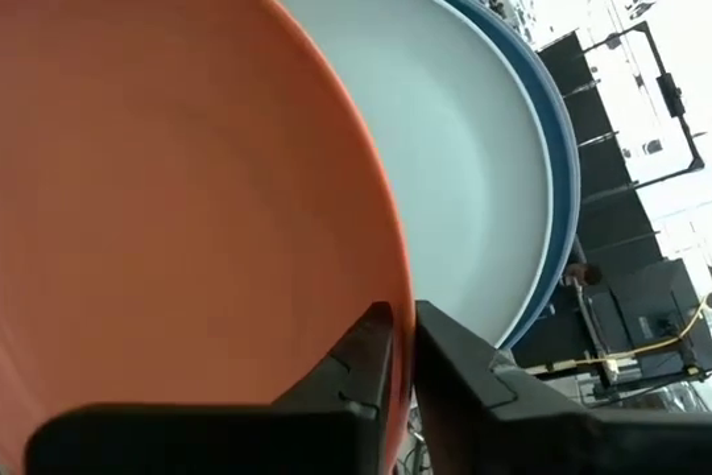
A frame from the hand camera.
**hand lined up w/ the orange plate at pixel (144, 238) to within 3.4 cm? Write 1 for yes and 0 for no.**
0

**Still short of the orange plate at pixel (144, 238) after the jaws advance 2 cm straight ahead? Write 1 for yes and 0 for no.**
1

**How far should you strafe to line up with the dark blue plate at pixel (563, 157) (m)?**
right: 0.112

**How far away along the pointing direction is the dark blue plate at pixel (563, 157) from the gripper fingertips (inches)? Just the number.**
6.2

